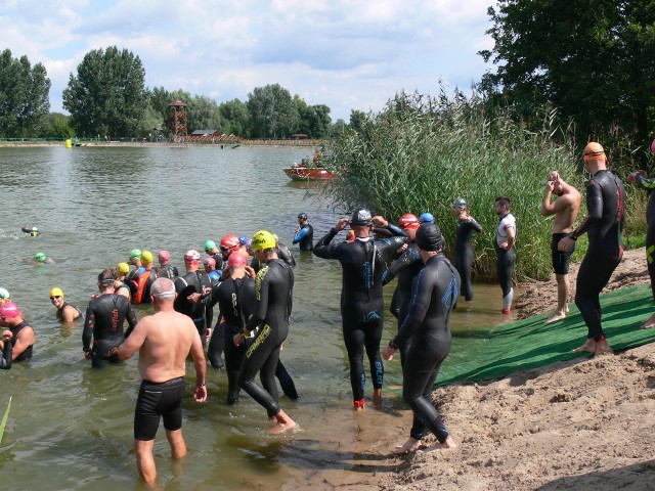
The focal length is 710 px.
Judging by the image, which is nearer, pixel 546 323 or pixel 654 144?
pixel 654 144

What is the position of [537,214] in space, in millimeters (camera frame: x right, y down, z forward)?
(4132, -613, 14023)

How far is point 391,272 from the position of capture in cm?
785

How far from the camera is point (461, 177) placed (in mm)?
14750

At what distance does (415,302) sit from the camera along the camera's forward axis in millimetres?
5969

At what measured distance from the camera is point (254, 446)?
7.34m

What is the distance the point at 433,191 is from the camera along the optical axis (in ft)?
49.3

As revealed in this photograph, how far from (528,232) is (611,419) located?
861 centimetres

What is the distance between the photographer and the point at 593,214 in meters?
7.07

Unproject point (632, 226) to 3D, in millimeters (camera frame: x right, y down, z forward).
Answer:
(7135, -442, 16672)

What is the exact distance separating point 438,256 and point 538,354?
2.89m

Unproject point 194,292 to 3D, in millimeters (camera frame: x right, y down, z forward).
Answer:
(-1800, 632, 9695)

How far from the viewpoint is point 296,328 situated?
1216 cm

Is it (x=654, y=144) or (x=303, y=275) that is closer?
(x=654, y=144)

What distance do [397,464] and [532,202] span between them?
8.78m

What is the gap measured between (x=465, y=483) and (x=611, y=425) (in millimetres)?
1252

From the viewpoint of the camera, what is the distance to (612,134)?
69.3ft

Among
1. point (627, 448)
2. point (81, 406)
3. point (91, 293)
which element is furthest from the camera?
point (91, 293)

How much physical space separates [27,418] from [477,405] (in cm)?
518

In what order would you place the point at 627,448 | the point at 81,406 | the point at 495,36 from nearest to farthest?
the point at 627,448, the point at 81,406, the point at 495,36

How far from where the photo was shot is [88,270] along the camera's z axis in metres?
18.5

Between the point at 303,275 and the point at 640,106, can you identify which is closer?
the point at 303,275

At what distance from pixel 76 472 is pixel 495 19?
75.3 ft
